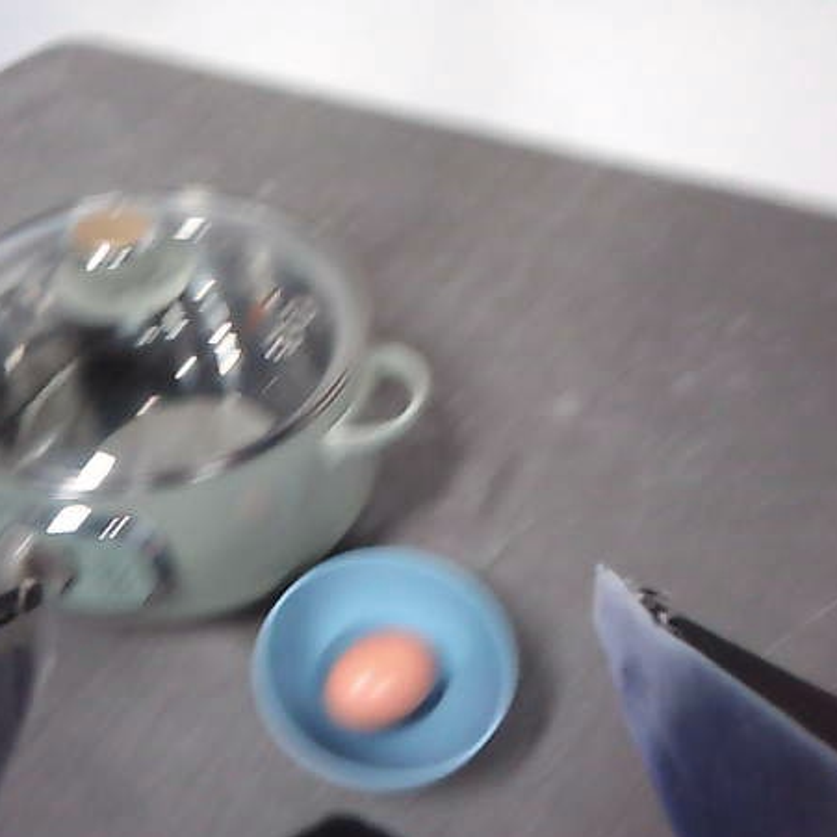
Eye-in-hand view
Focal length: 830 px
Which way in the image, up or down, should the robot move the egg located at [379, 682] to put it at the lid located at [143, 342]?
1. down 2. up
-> 2
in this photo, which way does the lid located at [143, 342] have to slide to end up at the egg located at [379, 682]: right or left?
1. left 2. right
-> 2
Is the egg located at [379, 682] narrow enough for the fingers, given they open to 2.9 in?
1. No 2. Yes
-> 2
